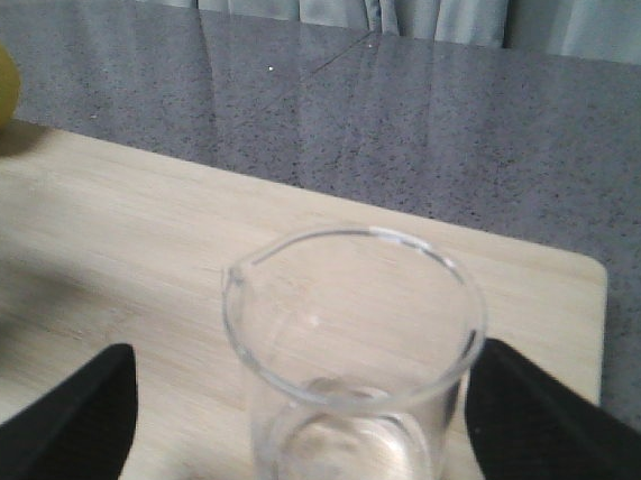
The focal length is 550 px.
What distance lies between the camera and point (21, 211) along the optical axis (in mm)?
235

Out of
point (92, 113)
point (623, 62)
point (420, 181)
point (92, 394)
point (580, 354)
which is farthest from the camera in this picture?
point (623, 62)

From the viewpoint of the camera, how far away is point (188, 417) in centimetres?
15.3

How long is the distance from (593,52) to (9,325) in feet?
1.518

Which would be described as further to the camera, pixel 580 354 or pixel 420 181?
pixel 420 181

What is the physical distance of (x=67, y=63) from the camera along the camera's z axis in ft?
1.468

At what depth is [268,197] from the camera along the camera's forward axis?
247mm

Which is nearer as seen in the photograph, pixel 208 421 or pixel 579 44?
pixel 208 421

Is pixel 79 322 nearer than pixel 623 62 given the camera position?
Yes

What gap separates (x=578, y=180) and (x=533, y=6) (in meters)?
0.245

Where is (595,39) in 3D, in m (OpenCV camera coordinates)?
(0.222, -0.162, 0.449)

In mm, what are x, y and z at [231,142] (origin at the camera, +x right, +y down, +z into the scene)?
(-54, -59, 332)

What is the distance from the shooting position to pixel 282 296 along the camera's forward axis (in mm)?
146

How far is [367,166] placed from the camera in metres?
0.309

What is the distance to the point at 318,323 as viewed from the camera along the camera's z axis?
0.508 feet

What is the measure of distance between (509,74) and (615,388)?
30.4cm

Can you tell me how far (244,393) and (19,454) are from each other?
0.292 ft

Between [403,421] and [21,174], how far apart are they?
216mm

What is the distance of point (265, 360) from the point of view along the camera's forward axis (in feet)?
0.516

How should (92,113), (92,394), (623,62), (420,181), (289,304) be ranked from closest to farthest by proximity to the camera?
1. (92,394)
2. (289,304)
3. (420,181)
4. (92,113)
5. (623,62)

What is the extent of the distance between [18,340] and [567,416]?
16.3 cm

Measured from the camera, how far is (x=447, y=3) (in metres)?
0.489

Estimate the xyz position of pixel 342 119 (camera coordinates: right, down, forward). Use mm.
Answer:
(15, -79, 360)
